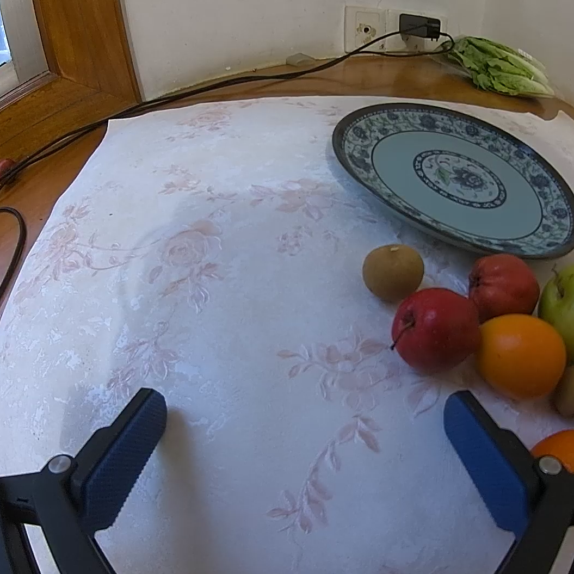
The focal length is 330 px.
If the camera panned left, would the kiwi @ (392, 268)'s distance from the centre of the view grow?
=> yes
Stitching this image onto the left end of a panorama, would the kiwi sit nearer the stitch line than the far edge?
=> yes
